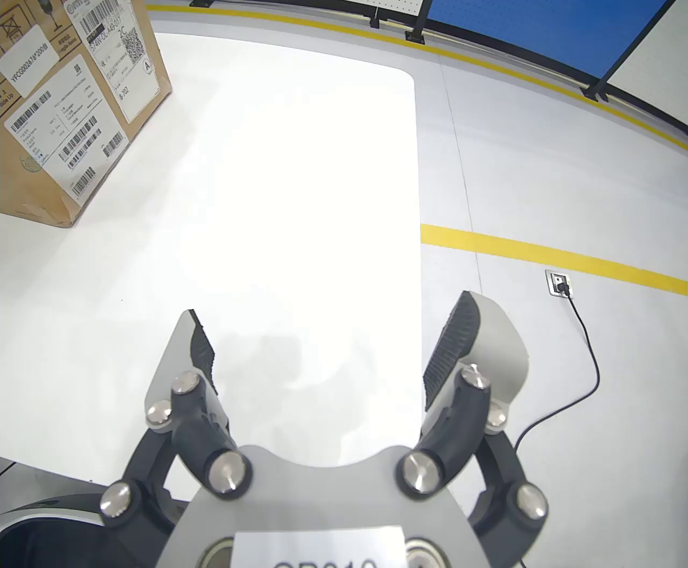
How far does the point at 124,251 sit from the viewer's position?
0.773 feet

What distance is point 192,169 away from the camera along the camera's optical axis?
28.2 centimetres

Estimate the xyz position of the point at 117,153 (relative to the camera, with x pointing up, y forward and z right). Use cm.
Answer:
(14.3, 27.0, -24.2)

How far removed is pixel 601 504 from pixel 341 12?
286.7 centimetres

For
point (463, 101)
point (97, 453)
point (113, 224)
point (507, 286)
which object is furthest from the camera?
point (463, 101)

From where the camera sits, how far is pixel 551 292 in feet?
3.504

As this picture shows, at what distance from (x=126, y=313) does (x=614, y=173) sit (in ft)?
7.692

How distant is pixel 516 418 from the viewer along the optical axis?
84.2 centimetres

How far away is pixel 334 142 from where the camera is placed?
12.71 inches

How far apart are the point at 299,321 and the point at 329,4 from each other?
7.884 ft

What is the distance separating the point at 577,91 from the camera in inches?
68.68

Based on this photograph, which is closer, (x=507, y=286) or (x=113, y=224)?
(x=113, y=224)

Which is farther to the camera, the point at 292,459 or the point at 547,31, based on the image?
the point at 547,31

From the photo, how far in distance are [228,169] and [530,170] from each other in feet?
5.342

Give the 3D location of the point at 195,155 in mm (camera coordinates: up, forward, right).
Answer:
(145, 289, -162)

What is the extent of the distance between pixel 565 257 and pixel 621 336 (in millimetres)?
396

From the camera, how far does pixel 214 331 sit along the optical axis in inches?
8.55

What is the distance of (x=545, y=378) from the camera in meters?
0.911

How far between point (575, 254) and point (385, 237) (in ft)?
4.602

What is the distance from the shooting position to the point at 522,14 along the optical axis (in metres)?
1.500

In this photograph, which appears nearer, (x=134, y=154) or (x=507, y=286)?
(x=134, y=154)

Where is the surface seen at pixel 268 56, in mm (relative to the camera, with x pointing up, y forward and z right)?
(354, 385, -108)

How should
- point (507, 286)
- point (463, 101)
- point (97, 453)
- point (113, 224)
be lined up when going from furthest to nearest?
point (463, 101), point (507, 286), point (113, 224), point (97, 453)
